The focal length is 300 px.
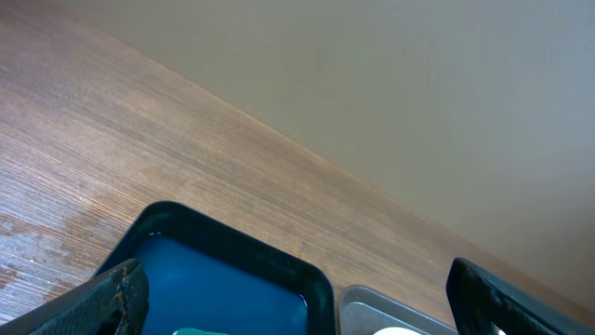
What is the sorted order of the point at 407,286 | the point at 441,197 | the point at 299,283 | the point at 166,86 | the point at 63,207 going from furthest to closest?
the point at 441,197 > the point at 166,86 > the point at 407,286 > the point at 299,283 > the point at 63,207

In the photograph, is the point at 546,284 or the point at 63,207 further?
the point at 546,284

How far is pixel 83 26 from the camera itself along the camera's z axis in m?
0.529

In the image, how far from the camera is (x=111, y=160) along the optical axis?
32.5 centimetres

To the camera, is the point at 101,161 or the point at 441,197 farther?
the point at 441,197

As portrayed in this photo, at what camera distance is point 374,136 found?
1.990 ft

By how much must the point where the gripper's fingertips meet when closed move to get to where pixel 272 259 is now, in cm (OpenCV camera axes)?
(-2.3, 5.4, 19.8)

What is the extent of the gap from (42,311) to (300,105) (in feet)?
1.800

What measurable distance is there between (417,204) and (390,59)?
1.073ft

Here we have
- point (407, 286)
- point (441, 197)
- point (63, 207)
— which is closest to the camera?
point (63, 207)

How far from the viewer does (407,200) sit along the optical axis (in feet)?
2.209

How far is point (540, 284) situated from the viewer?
2.496 ft

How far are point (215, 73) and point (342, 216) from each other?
0.353m

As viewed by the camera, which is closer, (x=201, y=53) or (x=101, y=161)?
(x=101, y=161)

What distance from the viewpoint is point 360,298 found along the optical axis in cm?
35.5

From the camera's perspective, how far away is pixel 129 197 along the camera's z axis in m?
0.300

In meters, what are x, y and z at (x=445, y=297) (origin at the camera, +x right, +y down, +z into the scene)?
(0.234, 0.204, 0.474)

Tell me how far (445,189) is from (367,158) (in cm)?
18.9

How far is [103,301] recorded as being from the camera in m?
0.075

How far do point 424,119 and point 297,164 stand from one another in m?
0.262

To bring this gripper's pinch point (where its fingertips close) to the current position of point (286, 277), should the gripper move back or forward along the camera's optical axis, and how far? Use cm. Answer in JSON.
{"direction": "forward", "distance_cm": 20.7}

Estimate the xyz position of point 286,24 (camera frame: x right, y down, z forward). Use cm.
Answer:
(-1.9, -24.8, 52.0)

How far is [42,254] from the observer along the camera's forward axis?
220 mm

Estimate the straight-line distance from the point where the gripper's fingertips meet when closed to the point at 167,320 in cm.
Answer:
18.5

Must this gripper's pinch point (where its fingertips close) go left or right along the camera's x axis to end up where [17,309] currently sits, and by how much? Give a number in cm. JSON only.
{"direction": "left", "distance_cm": 17.7}

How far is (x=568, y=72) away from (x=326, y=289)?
22.61 inches

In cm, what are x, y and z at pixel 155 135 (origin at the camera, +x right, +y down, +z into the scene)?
(-18.9, -4.4, 40.0)
